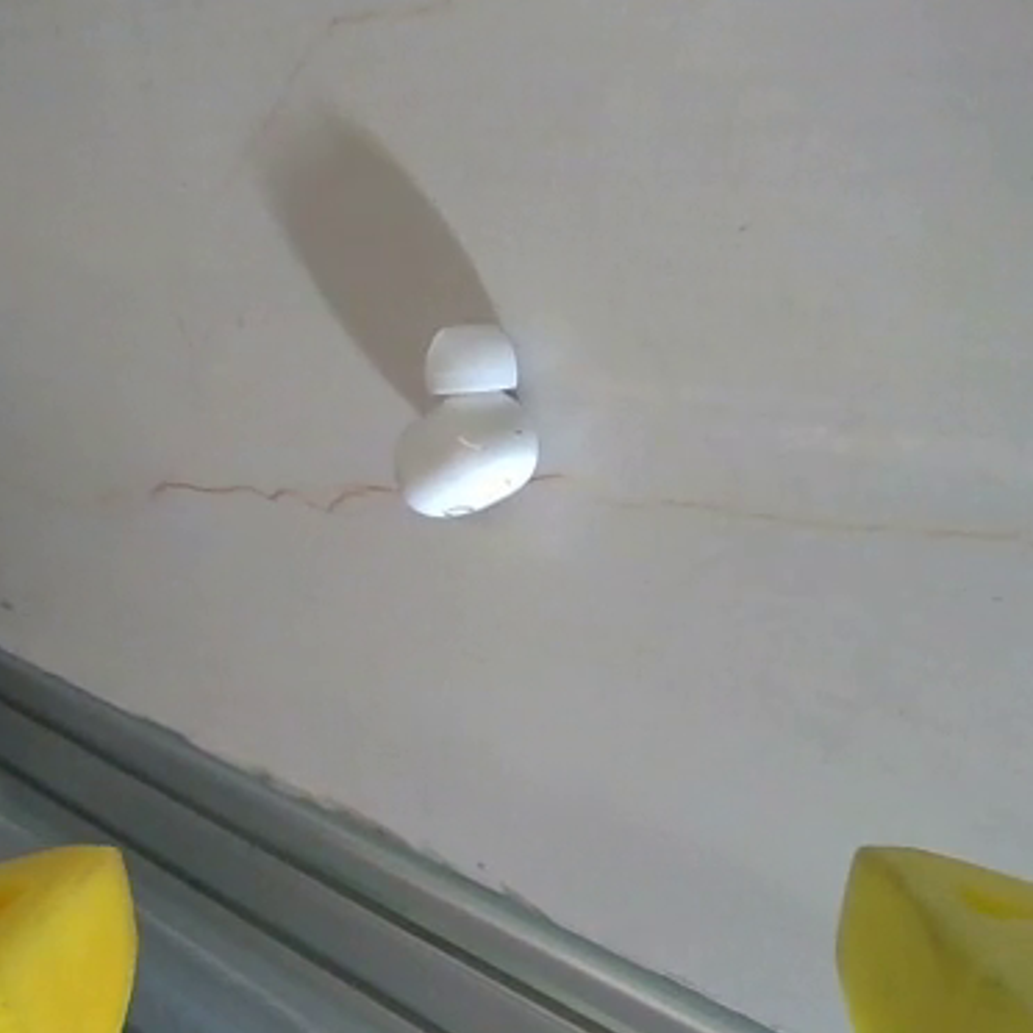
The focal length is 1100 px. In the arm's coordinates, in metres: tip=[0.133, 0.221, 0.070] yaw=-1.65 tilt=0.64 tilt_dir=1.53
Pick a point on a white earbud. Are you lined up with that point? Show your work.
White earbud: at (467, 437)
Where the gripper would land if lowered straight down: (772, 605)
Gap right in the image ≈ -0.038 m
Gap up in the image ≈ 0.016 m
Image right, in the arm's axes = (cos(yaw), sin(yaw)) = (cos(-1.65), sin(-1.65)) = (-0.079, -0.997)
Image up, in the arm's axes = (-sin(yaw), cos(yaw)) = (0.997, -0.079)
Move = gap right × image right + gap up × image up = -0.038 × (-0.079, -0.997) + 0.016 × (0.997, -0.079) = (0.019, 0.037) m
New position = tip + move = (0.133, 0.221) + (0.019, 0.037) = (0.152, 0.258) m
Distance to move = √(0.019² + 0.037²) = 0.042 m
Lined up (within 0.02 m)? 0.042 ≥ 0.02, so no
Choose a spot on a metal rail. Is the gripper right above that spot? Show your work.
Metal rail: at (426, 962)
Where the gripper would land if lowered straight down: (772, 605)
Gap right in the image ≈ -0.059 m
Gap up in the image ≈ -0.110 m
Image right, in the arm's axes = (cos(yaw), sin(yaw)) = (cos(-1.65), sin(-1.65)) = (-0.079, -0.997)
Image up, in the arm's axes = (-sin(yaw), cos(yaw)) = (0.997, -0.079)
Move = gap right × image right + gap up × image up = -0.059 × (-0.079, -0.997) + (-0.110) × (0.997, -0.079) = (-0.105, 0.068) m
New position = tip + move = (0.133, 0.221) + (-0.105, 0.068) = (0.028, 0.289) m
Distance to move = √((-0.105)² + 0.068²) = 0.125 m
Lined up (within 0.02 m)? 0.125 ≥ 0.02, so no
